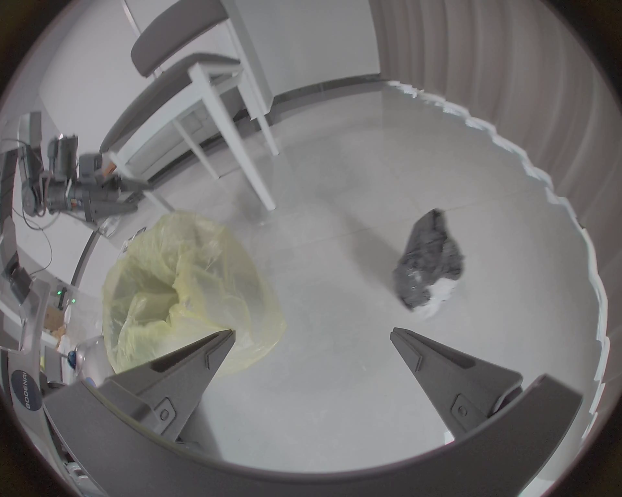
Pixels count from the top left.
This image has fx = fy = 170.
Depth comparison between point (239, 216) and point (179, 181): which is farther?
Point (179, 181).
Next, the distance between point (353, 338) and point (329, 337). Give it in centimeters. Roughly is fine.
5 centimetres.
At what distance from the camera does point (353, 338) appear? Give it in centimeters. Roughly is fine.
31 centimetres.
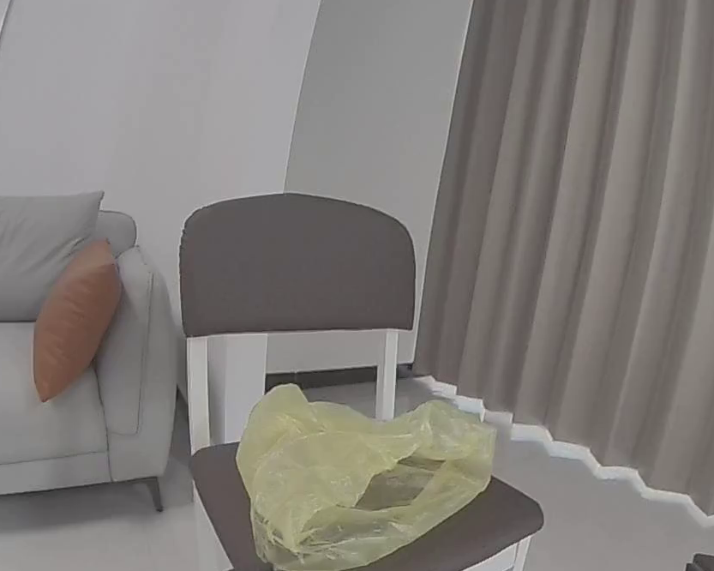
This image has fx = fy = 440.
Depth comparison between point (405, 159) and point (649, 53): which is farther?
Point (405, 159).
Next, the distance between point (423, 69) and point (405, 159). Give it in centimeters. Roughly is fine.
49 centimetres.
At what distance from the camera does point (219, 230) appear? Give it in centimeters. Roughly is fine.
64 centimetres.
